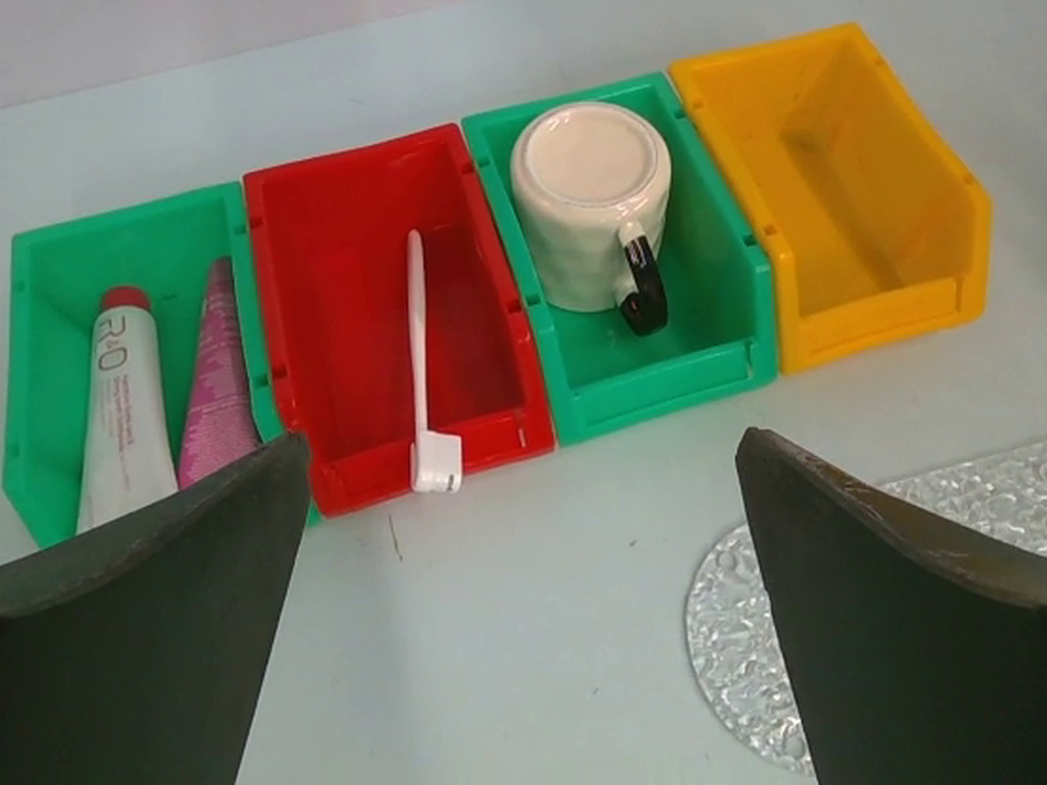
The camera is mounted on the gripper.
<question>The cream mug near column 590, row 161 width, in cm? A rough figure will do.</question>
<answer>8</answer>
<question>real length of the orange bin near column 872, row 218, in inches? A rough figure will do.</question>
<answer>7</answer>
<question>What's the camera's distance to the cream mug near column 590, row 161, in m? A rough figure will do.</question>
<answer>0.39</answer>
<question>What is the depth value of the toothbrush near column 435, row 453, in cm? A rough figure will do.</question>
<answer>35</answer>
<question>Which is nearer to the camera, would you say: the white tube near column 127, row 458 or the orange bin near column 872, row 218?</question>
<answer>white tube</answer>
